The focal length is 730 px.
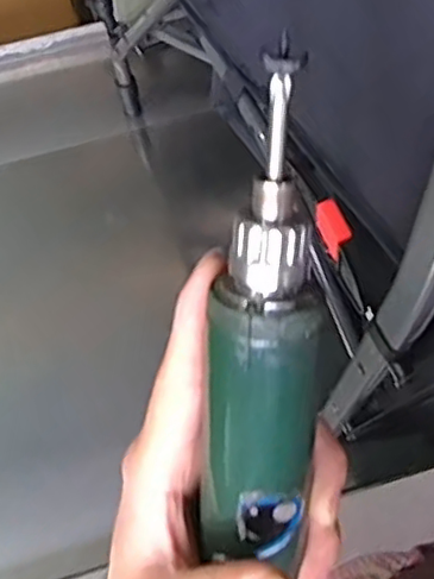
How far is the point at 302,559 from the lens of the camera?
279 millimetres

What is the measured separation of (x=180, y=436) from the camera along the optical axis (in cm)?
27.1

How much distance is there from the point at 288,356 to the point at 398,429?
0.564m

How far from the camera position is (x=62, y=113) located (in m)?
1.673

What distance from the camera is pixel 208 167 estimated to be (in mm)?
1116

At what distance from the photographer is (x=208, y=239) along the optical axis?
111.5 cm

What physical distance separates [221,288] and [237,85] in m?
0.423

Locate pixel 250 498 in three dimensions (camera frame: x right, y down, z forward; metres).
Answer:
(0.011, 0.071, 0.254)

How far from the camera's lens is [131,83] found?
96.5 cm

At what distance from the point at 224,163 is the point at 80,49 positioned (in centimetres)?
27.9

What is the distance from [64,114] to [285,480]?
1544mm

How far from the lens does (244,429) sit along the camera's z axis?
9.77 inches

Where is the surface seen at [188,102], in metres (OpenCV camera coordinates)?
(-0.044, -0.292, 1.121)

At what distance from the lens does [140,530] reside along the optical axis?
276 mm

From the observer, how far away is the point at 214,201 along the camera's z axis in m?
1.124

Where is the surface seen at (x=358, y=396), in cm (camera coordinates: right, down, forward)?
(12.7, 9.5, 66.0)
